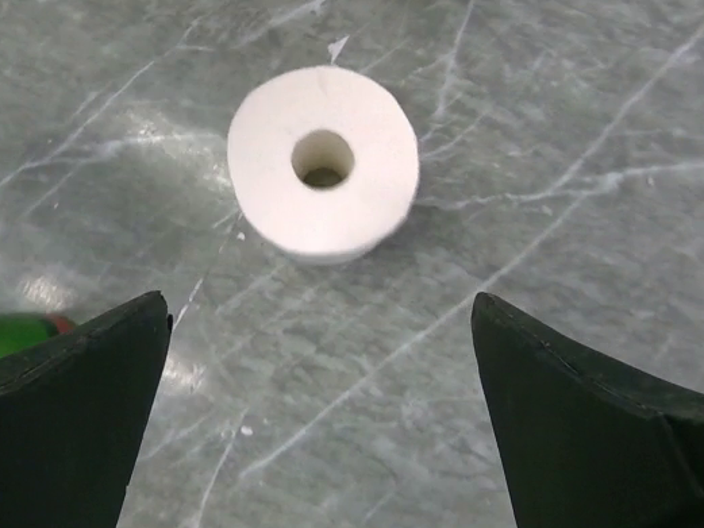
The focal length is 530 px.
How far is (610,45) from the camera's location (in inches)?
16.18

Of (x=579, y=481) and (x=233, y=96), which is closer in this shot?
(x=579, y=481)

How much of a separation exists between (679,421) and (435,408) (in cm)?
34.3

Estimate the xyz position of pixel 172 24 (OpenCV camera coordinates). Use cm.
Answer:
(-14.0, -18.6, 39.9)

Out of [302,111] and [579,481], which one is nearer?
[579,481]

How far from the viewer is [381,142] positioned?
0.298 m

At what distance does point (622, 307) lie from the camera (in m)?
0.403

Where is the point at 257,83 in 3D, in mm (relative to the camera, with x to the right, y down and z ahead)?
(-73, -139, 400)

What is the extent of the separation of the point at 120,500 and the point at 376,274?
29.2 cm

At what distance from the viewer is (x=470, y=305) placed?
1.308ft

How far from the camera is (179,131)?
1.300 ft

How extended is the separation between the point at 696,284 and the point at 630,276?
0.051 metres

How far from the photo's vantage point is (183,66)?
39.8cm

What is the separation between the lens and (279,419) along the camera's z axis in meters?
0.390

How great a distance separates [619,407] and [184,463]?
0.372 metres

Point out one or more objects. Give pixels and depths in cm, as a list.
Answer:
- plain white roll (323, 164): 32.3 cm
- grey marbled table (597, 81): 40.9 cm

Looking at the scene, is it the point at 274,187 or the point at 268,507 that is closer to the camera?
the point at 274,187

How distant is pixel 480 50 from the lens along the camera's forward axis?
40.7 cm
